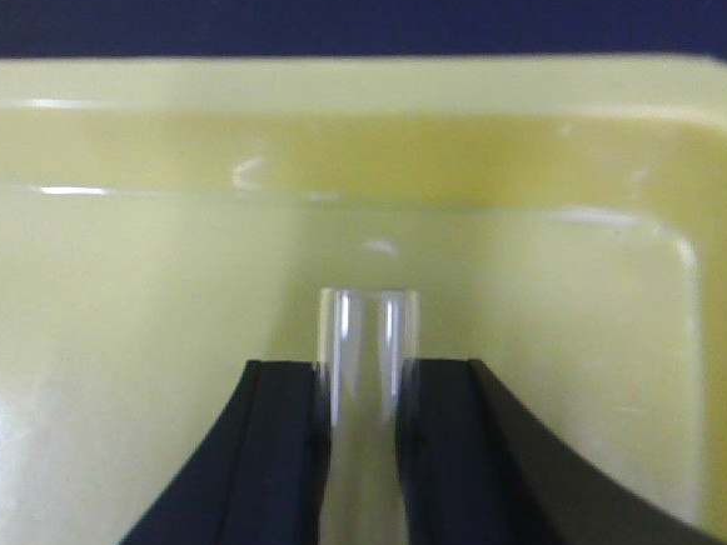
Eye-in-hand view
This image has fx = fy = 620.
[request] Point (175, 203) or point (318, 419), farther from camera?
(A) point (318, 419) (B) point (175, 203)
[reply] B
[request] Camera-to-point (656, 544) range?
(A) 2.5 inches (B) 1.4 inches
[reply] A
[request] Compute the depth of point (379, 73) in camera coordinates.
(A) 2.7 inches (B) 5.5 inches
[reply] B
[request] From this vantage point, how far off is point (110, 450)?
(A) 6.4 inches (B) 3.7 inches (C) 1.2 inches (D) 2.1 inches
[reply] A
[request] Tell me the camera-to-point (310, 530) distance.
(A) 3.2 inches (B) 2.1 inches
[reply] A
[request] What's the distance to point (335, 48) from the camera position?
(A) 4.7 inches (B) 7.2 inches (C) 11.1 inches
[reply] B
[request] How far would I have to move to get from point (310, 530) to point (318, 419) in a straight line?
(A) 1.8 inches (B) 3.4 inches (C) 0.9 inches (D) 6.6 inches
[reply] C
